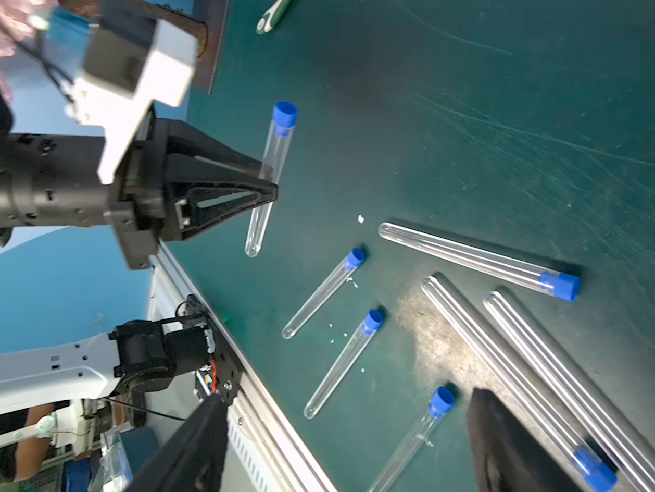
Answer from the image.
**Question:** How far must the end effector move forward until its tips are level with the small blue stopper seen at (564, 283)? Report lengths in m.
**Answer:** 0.12 m.

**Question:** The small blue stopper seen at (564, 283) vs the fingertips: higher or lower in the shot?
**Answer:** Higher.

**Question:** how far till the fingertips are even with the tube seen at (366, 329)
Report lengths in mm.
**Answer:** 192 mm.

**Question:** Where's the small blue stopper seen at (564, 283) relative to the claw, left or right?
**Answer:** Right.

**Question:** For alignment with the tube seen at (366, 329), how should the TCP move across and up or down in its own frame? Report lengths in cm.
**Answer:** Right: 2 cm / down: 15 cm.

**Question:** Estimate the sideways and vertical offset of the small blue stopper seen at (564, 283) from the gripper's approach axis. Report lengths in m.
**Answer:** Right: 0.14 m / down: 0.05 m.

